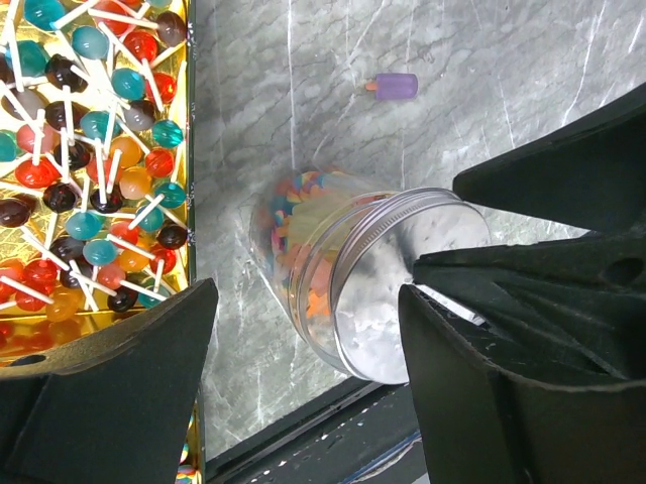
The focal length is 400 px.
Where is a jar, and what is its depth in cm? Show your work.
Pixel: (339, 239)
Endpoints: (304, 339), (392, 190)
Size in pixels = √((392 - 304)² + (339 - 190)²) = 173 px
Actual size ≈ 7.1 cm
Distance from the camera = focal length · actual size / size in pixels = 400 · 7.1 / 173 = 16.4 cm
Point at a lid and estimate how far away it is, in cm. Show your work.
Pixel: (420, 221)
Endpoints: (345, 363), (447, 190)
Size in pixels = √((447 - 345)² + (363 - 190)²) = 201 px
Actual size ≈ 8.1 cm
Distance from the camera = focal length · actual size / size in pixels = 400 · 8.1 / 201 = 16.1 cm
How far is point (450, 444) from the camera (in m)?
0.09
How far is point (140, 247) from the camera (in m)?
0.20
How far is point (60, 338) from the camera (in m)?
0.21
